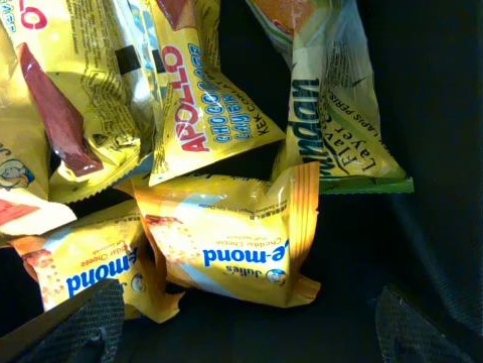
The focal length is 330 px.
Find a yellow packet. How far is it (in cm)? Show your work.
Position in the image: (92, 251)
Endpoints: (43, 304), (147, 250)
Size in the image = √((147 - 43)² + (304 - 250)²) = 117 px
True size ≈ 4.7 cm
Depth = focal length × true size / size in the image = 330 × 4.7 / 117 = 13.3 cm
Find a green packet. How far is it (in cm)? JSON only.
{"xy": [333, 137], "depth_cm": 11.5}
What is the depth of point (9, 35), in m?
0.12
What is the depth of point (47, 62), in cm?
11.2
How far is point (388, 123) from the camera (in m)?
0.13
